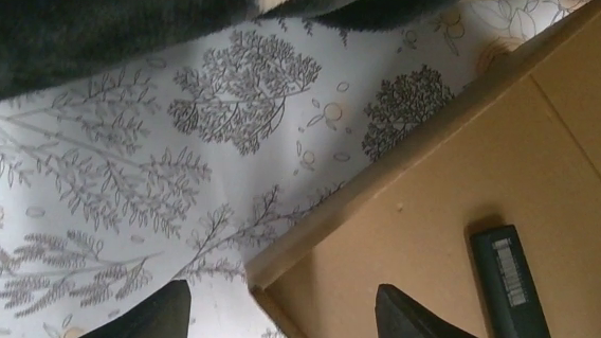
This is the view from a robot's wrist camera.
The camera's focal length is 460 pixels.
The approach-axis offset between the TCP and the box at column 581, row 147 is 108 millimeters.
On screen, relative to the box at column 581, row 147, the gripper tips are lower.
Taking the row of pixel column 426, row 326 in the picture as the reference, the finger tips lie above it.
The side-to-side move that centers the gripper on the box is 156 millimeters right.
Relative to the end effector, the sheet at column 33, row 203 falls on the left.
